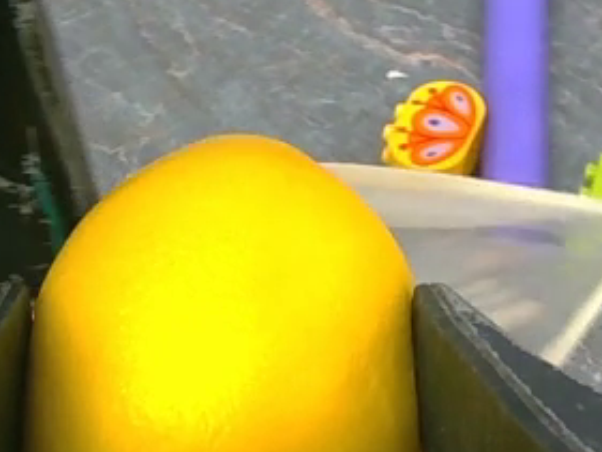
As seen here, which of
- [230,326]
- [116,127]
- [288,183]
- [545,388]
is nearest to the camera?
[545,388]

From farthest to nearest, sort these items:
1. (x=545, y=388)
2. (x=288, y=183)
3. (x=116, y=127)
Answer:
(x=116, y=127), (x=288, y=183), (x=545, y=388)

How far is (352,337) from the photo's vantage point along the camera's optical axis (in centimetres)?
13.1

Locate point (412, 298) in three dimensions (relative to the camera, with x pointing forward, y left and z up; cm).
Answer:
(14.8, -1.7, -1.1)

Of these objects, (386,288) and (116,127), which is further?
(116,127)

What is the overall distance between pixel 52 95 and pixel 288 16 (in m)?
0.429

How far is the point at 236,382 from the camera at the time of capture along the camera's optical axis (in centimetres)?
12.1

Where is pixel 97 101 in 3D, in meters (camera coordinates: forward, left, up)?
(0.529, 0.119, 0.072)

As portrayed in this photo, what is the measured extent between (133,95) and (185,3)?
0.087 meters

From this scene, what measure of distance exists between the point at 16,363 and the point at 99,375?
0.013m

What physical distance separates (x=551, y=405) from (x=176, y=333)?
5.0 centimetres

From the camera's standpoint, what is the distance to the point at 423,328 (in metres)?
0.136

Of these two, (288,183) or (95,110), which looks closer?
(288,183)

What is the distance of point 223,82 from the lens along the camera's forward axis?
0.535 metres

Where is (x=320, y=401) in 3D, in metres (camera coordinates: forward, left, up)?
(0.124, -0.002, -0.023)

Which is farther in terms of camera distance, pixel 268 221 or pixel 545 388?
pixel 268 221

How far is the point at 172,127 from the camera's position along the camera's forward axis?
51.3 cm

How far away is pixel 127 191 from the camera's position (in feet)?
0.470

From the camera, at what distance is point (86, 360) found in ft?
0.408

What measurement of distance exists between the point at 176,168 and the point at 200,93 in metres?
0.391

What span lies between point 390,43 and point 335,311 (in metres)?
0.436

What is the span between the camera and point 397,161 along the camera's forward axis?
45.0 centimetres

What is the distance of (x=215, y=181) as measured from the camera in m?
0.142
